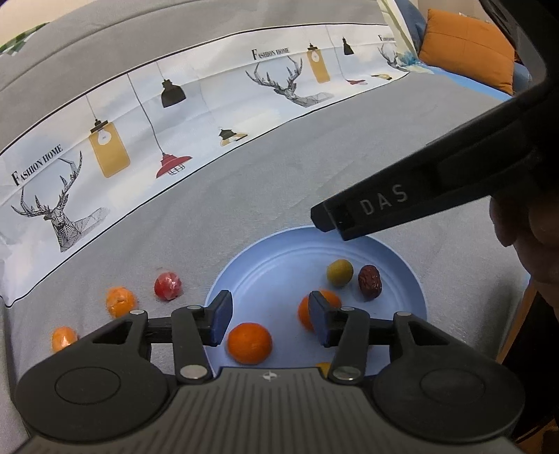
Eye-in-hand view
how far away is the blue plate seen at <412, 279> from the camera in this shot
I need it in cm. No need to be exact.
21 cm, roughly.
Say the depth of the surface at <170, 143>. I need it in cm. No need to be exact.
49 cm, roughly.
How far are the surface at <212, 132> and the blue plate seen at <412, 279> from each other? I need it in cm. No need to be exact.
approx 48 cm
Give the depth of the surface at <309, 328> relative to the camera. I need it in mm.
Roughly 218 mm.
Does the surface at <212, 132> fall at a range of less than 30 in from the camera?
Yes.
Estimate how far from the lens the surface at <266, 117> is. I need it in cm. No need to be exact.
About 56 cm.
